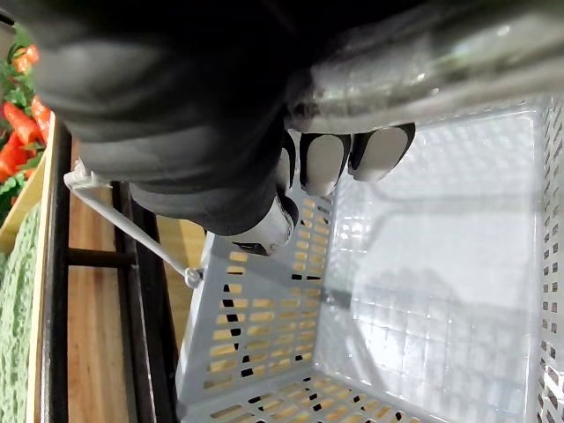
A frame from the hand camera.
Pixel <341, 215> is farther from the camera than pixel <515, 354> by 13.2 cm.
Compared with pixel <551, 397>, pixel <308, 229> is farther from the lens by 16.6 cm.
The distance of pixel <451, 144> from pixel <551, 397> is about 23.5 cm.
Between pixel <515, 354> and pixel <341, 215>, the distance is 21.7 cm.
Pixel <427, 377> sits 26.4 cm from the camera.
